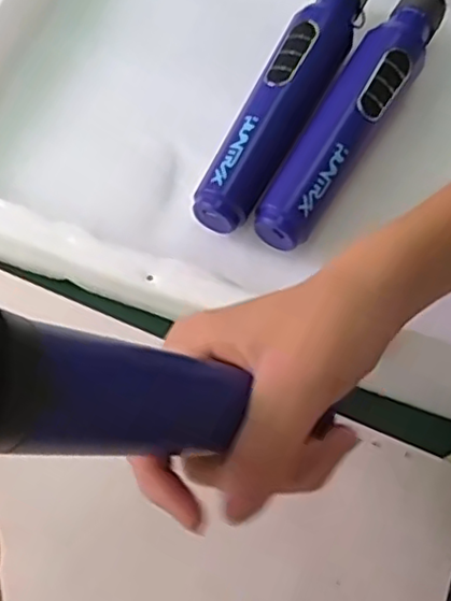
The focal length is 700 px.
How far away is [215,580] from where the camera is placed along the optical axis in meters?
0.33

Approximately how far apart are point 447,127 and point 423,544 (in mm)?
263

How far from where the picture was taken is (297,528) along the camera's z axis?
344mm

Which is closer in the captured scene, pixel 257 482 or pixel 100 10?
pixel 257 482

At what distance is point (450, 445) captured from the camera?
366 mm

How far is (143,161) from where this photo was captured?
1.334 ft

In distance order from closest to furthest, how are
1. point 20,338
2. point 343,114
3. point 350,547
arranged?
1. point 20,338
2. point 350,547
3. point 343,114

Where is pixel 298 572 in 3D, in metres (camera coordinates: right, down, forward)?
(0.035, 0.129, 0.337)

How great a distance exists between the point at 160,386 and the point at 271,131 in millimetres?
194

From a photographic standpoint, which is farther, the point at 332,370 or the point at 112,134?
the point at 112,134

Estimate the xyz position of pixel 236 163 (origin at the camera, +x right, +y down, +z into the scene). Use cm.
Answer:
(0.6, -7.3, 36.9)

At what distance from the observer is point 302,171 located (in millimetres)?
368

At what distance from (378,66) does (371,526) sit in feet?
0.81

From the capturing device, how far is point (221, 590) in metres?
0.33

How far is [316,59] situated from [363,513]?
0.815ft

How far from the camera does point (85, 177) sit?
0.39m

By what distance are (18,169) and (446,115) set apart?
0.900 feet

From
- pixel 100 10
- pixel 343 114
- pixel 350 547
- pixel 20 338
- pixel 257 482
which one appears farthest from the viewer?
pixel 100 10

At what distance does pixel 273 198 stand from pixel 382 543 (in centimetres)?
17.9

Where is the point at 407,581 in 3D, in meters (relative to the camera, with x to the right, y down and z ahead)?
(0.086, 0.133, 0.338)

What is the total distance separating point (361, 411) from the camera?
14.46 inches

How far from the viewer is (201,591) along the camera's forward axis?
32.8cm

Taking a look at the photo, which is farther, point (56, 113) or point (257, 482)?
point (56, 113)
